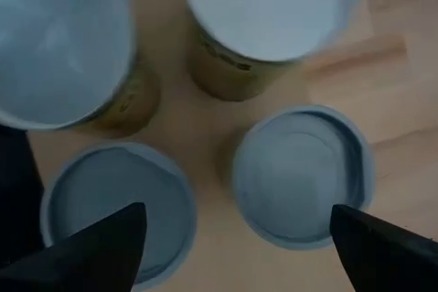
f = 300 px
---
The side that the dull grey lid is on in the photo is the right.
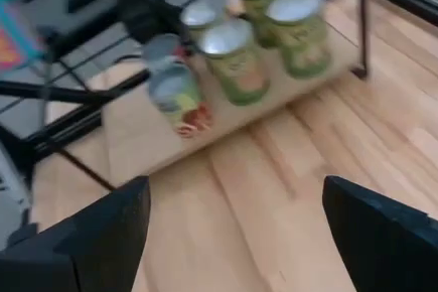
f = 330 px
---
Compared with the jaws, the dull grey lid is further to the right in the image.
